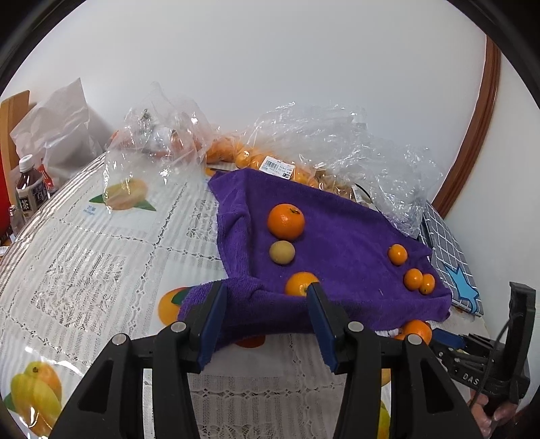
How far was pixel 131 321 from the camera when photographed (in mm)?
113

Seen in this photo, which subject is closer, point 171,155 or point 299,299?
point 299,299

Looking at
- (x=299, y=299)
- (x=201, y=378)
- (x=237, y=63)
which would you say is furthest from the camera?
(x=237, y=63)

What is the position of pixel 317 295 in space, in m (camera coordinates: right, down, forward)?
(0.026, 0.031, 0.099)

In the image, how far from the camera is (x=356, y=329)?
0.072m

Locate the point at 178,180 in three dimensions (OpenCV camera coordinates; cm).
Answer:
(-12.5, -7.5, 27.1)

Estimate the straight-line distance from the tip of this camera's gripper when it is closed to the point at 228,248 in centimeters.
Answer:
5.1

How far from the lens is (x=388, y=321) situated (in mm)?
175

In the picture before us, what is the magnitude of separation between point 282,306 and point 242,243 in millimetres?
60

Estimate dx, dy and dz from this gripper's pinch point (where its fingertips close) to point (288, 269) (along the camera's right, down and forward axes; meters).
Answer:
(0.022, 0.001, 0.074)

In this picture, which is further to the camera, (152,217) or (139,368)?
(152,217)

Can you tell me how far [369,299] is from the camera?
0.208 meters

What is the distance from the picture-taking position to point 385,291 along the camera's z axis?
0.755 feet

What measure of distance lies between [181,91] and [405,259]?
0.543m

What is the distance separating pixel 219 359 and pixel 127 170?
0.755 ft

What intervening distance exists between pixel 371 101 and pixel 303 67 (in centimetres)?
18.9

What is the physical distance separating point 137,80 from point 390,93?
24.26 inches

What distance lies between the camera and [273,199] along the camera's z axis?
29.2 cm

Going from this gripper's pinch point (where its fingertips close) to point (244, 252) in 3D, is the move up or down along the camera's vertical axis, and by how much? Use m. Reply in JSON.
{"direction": "up", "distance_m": 0.021}

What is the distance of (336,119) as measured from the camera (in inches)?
13.38

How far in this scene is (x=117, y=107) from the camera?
1.086ft

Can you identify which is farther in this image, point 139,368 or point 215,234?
point 215,234

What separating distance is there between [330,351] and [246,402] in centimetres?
7.9

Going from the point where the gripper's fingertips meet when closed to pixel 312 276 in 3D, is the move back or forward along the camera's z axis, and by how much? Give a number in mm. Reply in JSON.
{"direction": "forward", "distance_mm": 36}

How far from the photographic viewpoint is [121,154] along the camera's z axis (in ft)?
0.647

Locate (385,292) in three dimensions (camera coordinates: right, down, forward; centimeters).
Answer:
(15.4, 7.6, 22.8)

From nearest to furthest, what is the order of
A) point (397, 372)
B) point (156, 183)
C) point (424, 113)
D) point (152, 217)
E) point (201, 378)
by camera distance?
point (397, 372) → point (201, 378) → point (152, 217) → point (156, 183) → point (424, 113)
